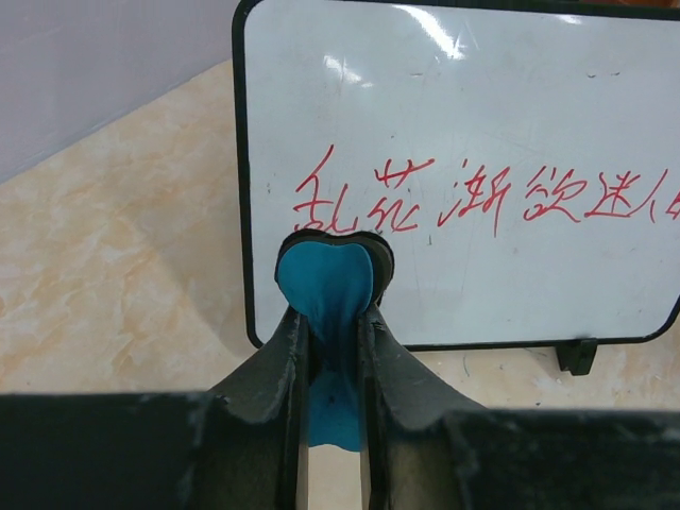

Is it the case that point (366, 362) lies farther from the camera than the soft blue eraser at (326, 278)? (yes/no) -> No
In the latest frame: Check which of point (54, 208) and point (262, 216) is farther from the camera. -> Point (54, 208)
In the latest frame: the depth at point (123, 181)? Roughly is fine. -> 0.36 m
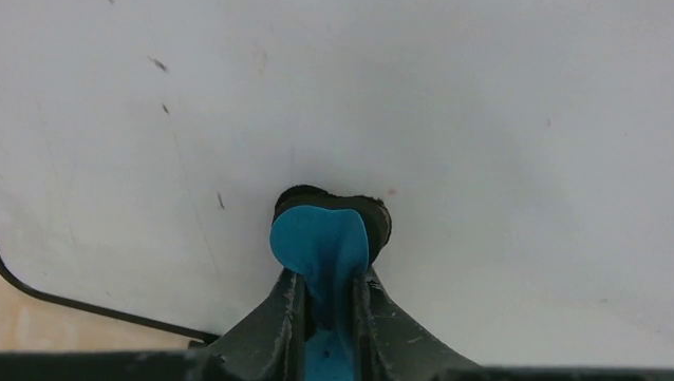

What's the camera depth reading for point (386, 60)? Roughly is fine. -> 0.13 m
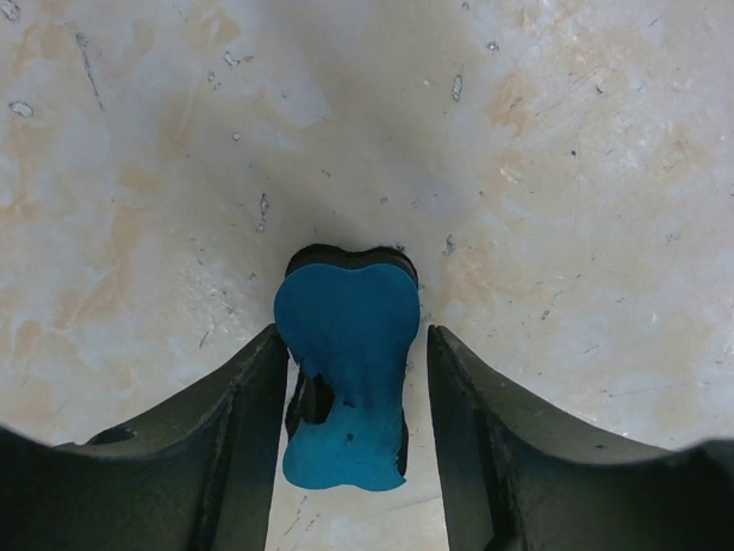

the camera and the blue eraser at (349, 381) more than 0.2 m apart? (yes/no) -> No
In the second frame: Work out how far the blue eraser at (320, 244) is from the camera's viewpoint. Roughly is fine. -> 0.13 m
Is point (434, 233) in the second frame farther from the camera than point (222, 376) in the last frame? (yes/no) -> Yes
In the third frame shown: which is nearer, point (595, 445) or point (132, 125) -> Point (595, 445)
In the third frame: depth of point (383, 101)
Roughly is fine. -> 0.13 m
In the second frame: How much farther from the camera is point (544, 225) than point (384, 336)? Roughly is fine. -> 0.06 m
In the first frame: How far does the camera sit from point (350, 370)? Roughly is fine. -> 0.13 m
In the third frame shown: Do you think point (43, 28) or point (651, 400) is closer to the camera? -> Point (43, 28)
